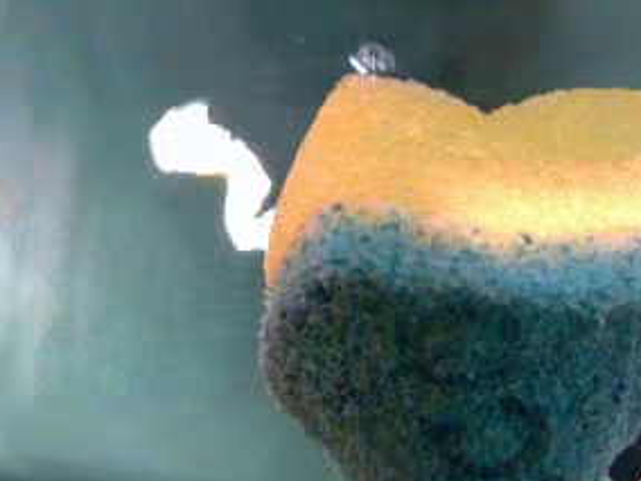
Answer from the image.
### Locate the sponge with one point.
(513, 337)

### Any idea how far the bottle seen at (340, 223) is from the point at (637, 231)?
bottle not found

